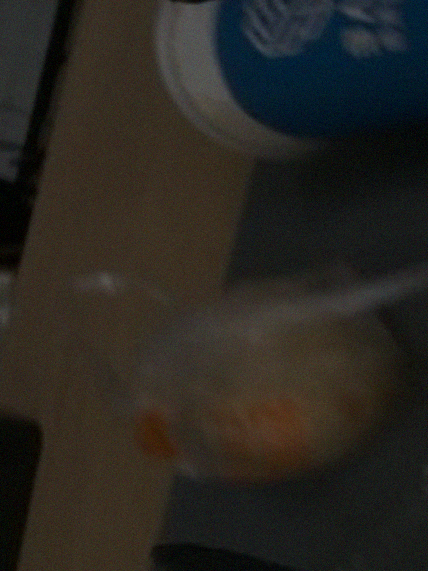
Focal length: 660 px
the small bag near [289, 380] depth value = 9.9 inches
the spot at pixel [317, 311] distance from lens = 9.8 inches
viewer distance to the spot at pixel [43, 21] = 102.6 inches
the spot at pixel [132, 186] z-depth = 18.2 inches
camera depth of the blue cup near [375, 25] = 8.9 inches
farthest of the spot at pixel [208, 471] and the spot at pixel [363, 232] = The spot at pixel [363, 232]
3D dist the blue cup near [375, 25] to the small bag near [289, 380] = 4.9 inches
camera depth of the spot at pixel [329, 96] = 9.7 inches
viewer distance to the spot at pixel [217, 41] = 10.2 inches
